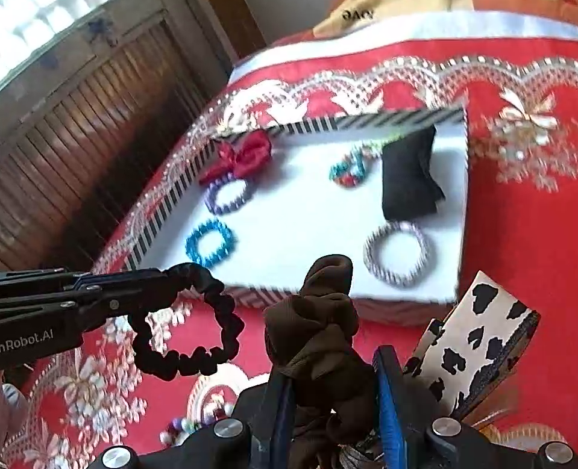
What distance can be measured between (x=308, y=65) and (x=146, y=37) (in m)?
0.385

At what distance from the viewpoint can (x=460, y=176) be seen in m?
0.313

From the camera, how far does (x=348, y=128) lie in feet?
1.320

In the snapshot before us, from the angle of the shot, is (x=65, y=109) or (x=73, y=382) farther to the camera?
(x=65, y=109)

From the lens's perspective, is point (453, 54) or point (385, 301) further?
point (453, 54)

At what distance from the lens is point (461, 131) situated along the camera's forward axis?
0.345m

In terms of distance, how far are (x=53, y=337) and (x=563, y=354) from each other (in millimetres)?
276

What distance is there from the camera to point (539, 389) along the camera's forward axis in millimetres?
174

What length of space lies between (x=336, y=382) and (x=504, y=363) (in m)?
0.049

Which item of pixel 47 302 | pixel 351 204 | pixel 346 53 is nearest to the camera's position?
pixel 47 302

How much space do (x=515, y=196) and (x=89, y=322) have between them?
32.0 centimetres

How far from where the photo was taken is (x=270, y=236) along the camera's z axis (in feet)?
1.183

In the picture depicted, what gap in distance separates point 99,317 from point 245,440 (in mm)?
113

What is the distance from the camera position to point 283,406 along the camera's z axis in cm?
8.7

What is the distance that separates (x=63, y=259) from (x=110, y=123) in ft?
0.861

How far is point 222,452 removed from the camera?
0.221ft

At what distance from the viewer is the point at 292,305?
0.394 ft

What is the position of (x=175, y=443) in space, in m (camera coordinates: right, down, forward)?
(-0.094, 0.162, 0.252)

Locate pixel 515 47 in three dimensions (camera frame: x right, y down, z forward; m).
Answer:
(0.277, -0.247, 0.366)

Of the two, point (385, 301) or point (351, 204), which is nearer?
point (385, 301)

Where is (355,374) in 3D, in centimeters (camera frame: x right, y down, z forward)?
(1.9, 4.1, 10.2)

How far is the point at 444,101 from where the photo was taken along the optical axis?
397 millimetres

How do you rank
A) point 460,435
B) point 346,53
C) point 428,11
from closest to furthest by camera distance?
point 460,435
point 428,11
point 346,53
